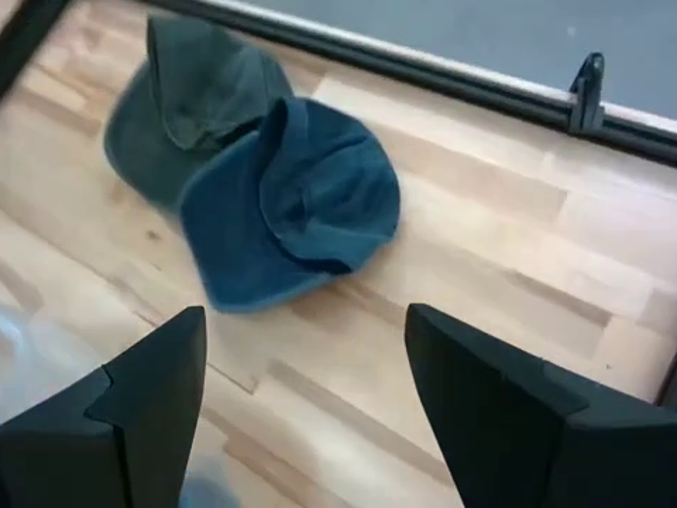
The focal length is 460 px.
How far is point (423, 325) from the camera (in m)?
0.094
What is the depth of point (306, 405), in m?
0.431
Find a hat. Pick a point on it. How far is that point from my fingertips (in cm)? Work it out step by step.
Where the fingertips would meet: pixel (315, 330), depth: about 10.9 cm
Hat: pixel (291, 203), depth: about 47.8 cm
Forward = object depth - fingertip depth = 47.8 - 10.9 = 36.9 cm
Right of the fingertips: about 1.1 cm
Down from the fingertips: about -6.9 cm
Total distance = sqrt(forward^2 + right^2 + down^2) = sqrt(36.9^2 + 1.1^2 + (-6.9)^2) = 37.6 cm
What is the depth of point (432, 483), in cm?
38.3
